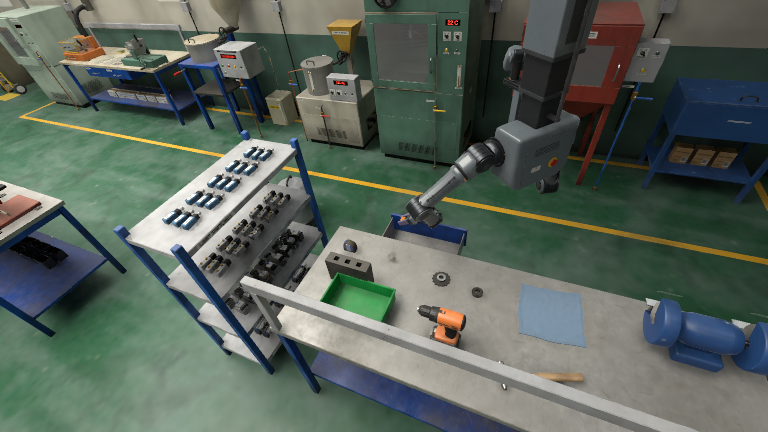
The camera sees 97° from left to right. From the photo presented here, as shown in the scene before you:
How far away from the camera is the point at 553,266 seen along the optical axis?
2.659 metres

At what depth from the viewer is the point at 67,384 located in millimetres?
2323

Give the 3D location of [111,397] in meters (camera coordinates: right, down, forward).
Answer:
(-1.785, 1.189, 2.231)

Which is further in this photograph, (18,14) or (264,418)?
(18,14)

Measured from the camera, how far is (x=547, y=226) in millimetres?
2965

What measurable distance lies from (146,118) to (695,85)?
268.14 inches

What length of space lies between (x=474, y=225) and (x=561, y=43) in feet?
6.710

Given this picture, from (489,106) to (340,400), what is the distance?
3206 millimetres

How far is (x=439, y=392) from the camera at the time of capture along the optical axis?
51.49 inches

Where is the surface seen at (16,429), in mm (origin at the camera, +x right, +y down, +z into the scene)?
(-2308, 1341, 2140)

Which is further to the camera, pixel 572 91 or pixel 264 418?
pixel 572 91

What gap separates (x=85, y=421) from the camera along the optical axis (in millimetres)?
2137

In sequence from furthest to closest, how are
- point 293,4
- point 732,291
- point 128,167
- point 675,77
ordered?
point 128,167 → point 293,4 → point 675,77 → point 732,291

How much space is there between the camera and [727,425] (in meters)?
1.150

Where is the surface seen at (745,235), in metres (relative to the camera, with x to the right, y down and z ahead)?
(2.871, 0.155, 2.706)

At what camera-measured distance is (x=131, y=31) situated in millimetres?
5140

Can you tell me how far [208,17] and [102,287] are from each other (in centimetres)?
353.4

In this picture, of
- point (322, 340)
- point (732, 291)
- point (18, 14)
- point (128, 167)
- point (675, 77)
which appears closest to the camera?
point (322, 340)

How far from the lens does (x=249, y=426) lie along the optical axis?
6.663 feet

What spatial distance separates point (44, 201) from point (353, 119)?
2.707 meters

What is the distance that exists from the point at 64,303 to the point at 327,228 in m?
2.243

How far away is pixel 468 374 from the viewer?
1.346 meters

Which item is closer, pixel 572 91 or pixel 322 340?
pixel 322 340
